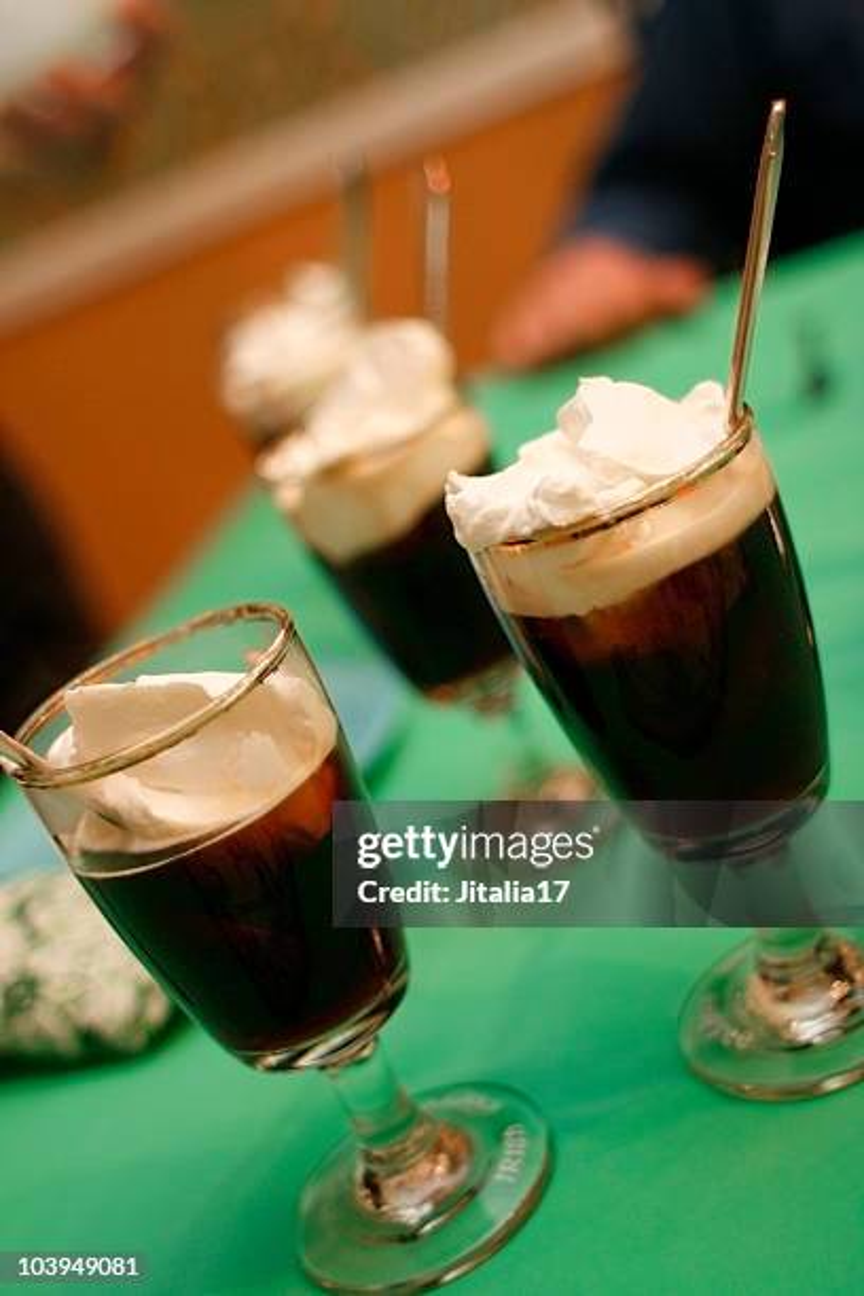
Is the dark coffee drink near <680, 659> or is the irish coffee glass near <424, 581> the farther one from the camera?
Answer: irish coffee glass
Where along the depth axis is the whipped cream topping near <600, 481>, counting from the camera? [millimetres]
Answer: 564
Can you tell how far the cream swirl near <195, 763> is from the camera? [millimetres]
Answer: 560
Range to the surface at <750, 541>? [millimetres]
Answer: 572
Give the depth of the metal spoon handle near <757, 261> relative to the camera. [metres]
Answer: 0.573
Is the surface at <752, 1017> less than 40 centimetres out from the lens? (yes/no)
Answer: no
